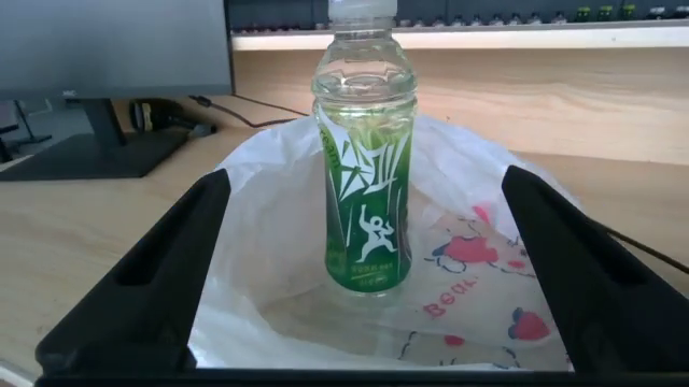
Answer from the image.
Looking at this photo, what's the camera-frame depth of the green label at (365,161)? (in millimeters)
About 225 mm.

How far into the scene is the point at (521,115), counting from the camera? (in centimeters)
Roughly 52.6 cm.

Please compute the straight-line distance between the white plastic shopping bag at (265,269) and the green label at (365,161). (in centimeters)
About 12.4 cm, straight-line.

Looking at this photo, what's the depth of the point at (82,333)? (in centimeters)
That's 6.1 cm.

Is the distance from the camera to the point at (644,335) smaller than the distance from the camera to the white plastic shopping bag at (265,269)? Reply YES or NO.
YES

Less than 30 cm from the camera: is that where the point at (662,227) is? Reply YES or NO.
NO

